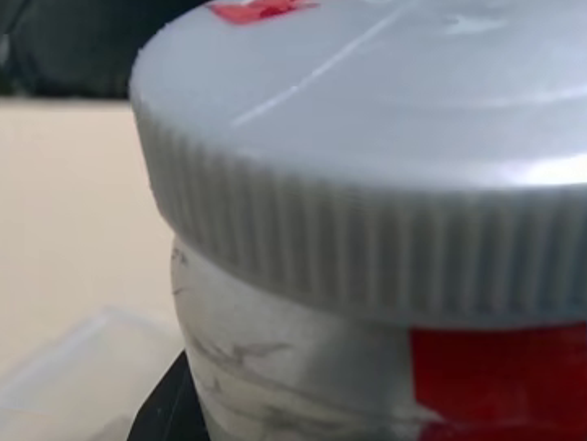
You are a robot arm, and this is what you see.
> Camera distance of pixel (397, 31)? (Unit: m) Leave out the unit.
0.069
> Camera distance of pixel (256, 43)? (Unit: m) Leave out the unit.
0.070
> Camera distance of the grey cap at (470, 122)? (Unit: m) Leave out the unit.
0.053
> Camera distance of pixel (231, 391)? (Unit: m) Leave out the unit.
0.066
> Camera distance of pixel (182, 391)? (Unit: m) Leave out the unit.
0.092
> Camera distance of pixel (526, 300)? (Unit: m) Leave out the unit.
0.050
